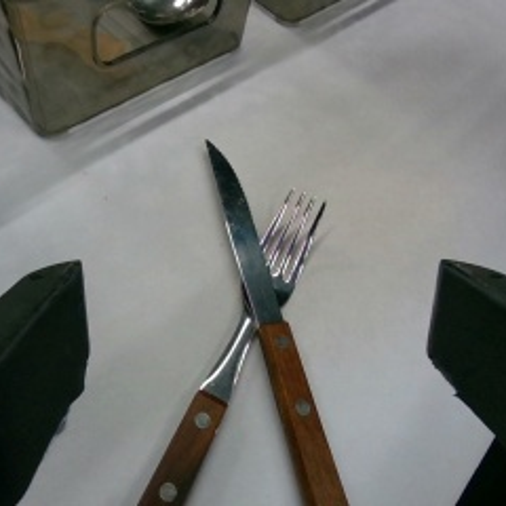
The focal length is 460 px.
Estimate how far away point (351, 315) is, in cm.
21.2
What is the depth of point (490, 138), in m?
0.29
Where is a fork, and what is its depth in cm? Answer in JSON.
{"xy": [287, 239], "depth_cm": 22.9}
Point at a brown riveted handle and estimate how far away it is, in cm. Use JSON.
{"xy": [300, 416], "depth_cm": 17.4}
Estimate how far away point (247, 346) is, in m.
0.19
